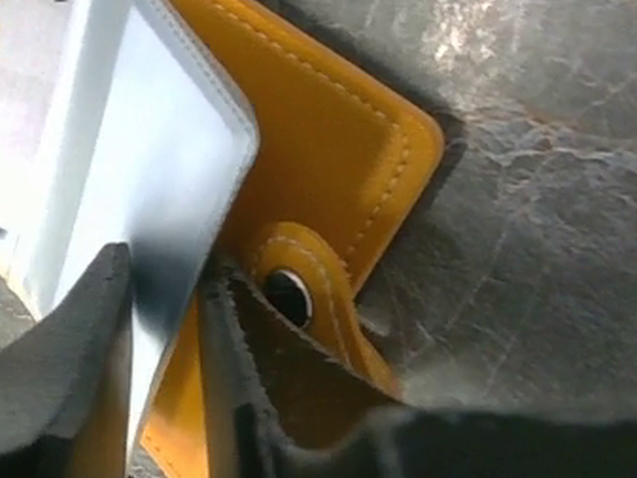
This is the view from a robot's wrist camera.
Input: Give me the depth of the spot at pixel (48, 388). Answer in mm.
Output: ~81 millimetres.
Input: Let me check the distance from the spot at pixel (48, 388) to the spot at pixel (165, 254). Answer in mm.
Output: ~53 millimetres.
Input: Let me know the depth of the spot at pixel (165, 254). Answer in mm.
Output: ~132 millimetres.
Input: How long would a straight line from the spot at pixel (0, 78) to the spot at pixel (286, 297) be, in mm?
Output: ~77 millimetres.
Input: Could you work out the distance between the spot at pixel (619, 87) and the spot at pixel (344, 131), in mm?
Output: ~38 millimetres.
